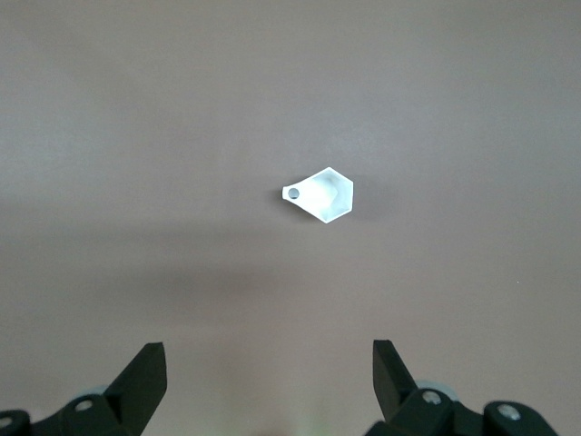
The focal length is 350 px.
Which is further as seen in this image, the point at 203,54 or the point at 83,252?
the point at 83,252

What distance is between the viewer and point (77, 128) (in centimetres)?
62.6

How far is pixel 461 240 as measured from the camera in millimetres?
652

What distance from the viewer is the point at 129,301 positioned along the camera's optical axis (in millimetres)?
669

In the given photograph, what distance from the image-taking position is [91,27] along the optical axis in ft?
1.977

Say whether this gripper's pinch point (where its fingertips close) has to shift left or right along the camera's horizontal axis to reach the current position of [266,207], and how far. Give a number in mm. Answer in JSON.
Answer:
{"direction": "left", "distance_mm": 37}

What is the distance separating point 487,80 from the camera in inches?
24.13

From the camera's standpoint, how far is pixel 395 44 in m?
0.605

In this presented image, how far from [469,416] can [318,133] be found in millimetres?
565

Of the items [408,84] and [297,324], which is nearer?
[408,84]

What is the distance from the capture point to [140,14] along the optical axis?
59.9 centimetres

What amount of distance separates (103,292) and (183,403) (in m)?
0.272

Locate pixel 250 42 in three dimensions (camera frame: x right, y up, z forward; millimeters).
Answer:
(-74, 307, 605)

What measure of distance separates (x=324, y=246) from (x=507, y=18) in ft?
1.663

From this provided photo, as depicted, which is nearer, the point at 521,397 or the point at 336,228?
the point at 336,228

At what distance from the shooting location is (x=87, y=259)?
659 mm

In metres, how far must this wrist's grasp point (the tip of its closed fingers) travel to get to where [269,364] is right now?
0.570

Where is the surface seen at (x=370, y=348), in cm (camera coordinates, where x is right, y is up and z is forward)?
(15.2, -25.1, 68.1)

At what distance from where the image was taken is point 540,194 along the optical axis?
0.640 m

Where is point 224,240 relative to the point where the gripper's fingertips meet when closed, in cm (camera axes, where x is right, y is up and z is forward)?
(-11.6, 2.1, 48.9)

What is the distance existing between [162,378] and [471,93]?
0.662m

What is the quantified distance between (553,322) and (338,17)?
0.696 m

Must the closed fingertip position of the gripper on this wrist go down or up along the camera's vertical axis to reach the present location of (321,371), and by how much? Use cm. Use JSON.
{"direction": "down", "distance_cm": 23.8}

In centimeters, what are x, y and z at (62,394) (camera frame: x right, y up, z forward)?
(-46.2, -35.1, 69.6)

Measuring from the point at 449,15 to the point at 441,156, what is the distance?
23.9 cm
